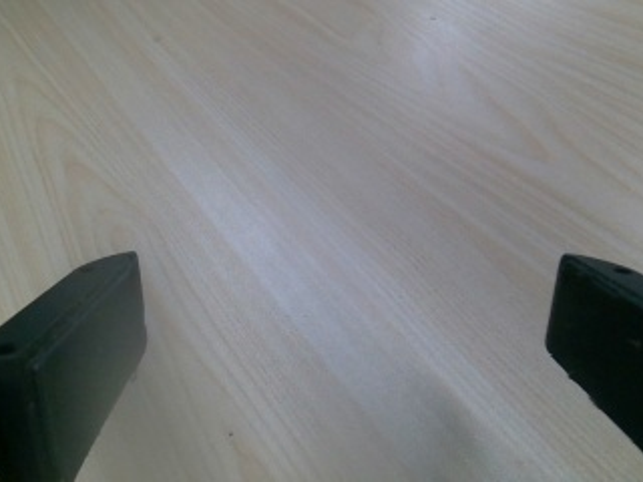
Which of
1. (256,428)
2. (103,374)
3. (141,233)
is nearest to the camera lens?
(103,374)

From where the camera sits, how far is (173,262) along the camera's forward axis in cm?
17.3

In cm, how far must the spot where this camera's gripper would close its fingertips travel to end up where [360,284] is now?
5.4

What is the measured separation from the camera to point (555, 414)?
0.139 metres

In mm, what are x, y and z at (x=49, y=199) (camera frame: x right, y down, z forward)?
(-124, -19, 193)

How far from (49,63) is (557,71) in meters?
0.276

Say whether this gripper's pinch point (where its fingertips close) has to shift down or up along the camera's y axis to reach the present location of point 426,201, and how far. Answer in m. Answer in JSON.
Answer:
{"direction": "up", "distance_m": 0.023}

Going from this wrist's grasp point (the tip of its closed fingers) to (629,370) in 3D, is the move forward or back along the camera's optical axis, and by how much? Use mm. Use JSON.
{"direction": "back", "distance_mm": 35}

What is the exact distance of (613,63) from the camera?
22.1cm

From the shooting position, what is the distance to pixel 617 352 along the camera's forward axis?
8.0 cm

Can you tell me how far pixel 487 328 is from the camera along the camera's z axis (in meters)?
0.154

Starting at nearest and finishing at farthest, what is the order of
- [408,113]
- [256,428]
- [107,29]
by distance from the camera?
[256,428] < [408,113] < [107,29]

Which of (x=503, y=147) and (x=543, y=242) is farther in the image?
(x=503, y=147)

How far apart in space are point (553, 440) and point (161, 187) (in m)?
0.176

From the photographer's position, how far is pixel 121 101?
225 mm

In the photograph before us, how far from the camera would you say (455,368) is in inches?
5.79

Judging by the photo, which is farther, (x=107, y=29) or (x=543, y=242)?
(x=107, y=29)

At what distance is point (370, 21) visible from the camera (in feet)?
0.817

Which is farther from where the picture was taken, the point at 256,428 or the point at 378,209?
the point at 378,209

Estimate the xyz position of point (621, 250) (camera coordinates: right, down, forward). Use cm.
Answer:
(11.2, 0.3, 16.7)

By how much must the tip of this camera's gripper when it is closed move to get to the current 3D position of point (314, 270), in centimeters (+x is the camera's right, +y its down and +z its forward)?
(-0.7, 0.5, 5.6)

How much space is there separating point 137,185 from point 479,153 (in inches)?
6.03

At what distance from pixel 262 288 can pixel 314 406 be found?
0.155ft

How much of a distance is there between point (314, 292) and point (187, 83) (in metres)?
0.140

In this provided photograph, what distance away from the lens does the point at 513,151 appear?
0.194 meters

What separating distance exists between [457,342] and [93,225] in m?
0.154

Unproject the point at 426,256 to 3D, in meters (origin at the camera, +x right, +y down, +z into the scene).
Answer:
(0.040, 0.006, 0.169)
